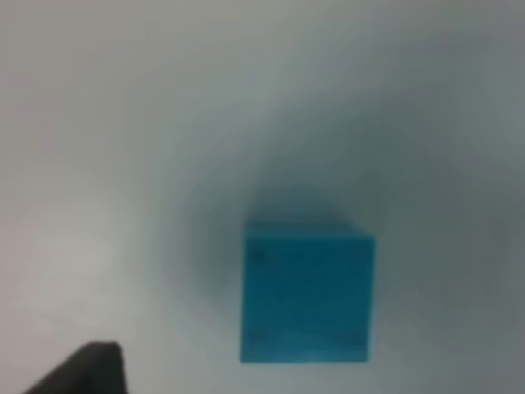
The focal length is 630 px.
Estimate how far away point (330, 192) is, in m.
0.227
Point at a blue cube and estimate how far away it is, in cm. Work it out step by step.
Location: (308, 272)
Endpoints: (244, 291), (371, 296)
Span in pixels = sqrt((371 - 244)^2 + (296 - 291)^2) = 127 px
True span: about 3.8 cm
Depth = focal length * true span / span in pixels = 630 * 3.8 / 127 = 18.9 cm
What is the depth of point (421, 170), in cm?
23.0
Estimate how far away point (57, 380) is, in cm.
9.9
